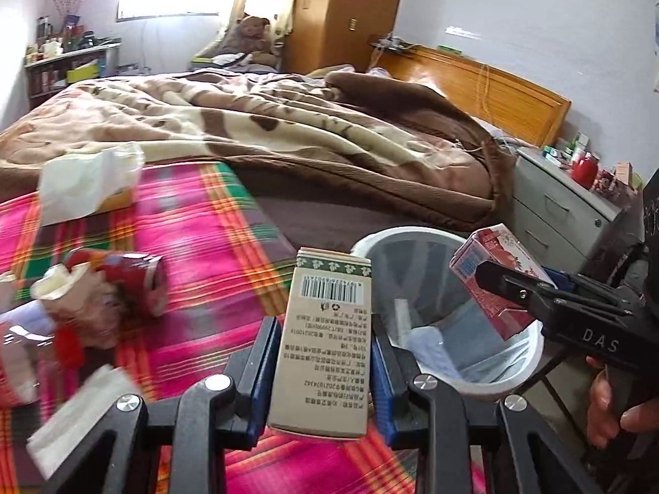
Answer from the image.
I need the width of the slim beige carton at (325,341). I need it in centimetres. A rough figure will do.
3
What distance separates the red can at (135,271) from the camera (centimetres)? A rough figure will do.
19
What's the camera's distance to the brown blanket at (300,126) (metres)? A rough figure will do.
0.71
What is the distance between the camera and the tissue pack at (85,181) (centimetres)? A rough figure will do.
27
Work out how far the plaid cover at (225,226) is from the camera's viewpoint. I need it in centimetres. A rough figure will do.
33
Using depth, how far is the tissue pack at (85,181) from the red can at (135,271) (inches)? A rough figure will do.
7
